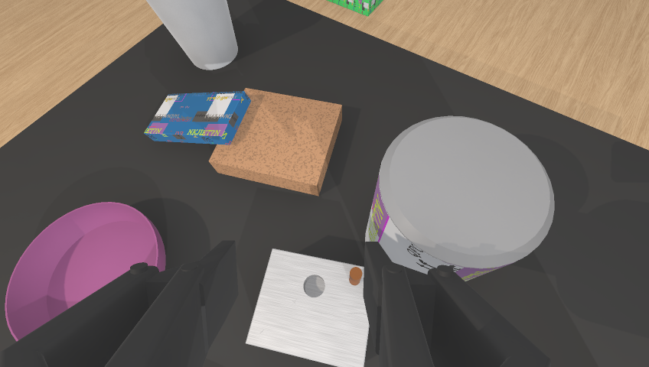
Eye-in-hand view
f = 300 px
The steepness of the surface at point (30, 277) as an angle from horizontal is 74°.
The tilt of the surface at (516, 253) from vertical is 46°.
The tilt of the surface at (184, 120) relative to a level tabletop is 15°.
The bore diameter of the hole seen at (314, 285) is 0.013 m.
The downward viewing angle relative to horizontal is 64°.
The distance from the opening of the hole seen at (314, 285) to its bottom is 0.008 m.
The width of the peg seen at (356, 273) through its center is 0.007 m.
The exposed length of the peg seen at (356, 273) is 0.024 m.
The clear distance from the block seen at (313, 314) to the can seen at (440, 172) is 0.005 m.
